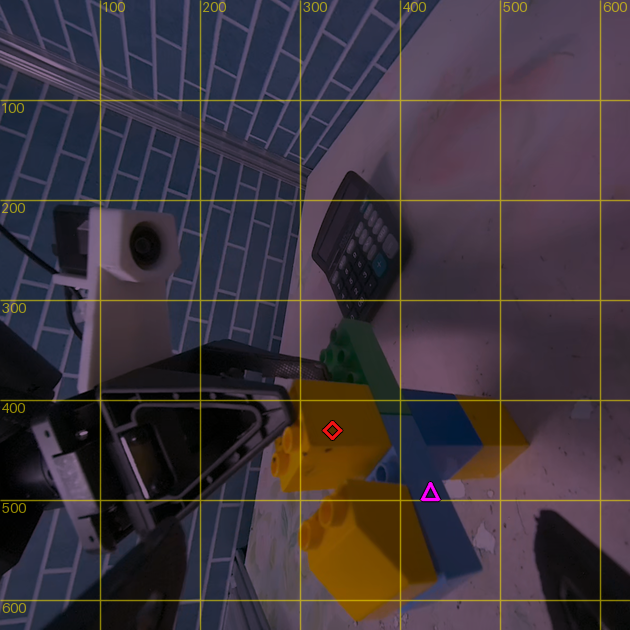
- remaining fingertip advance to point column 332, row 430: 4.8 cm.
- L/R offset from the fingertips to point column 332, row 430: 0.8 cm left.
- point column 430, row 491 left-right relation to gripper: Right.
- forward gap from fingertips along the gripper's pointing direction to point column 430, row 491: 3.7 cm.
